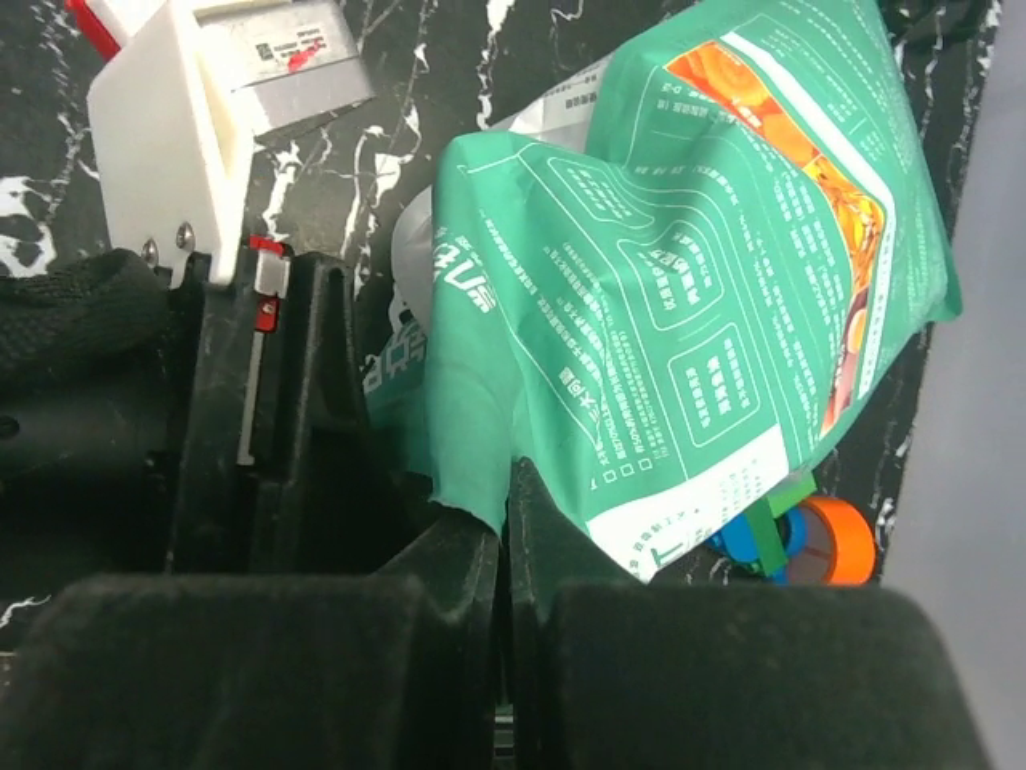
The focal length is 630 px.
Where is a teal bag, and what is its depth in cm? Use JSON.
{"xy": [675, 305], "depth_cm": 17.4}
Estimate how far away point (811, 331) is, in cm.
20.9
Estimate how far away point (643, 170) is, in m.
0.197
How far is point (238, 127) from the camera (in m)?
0.125
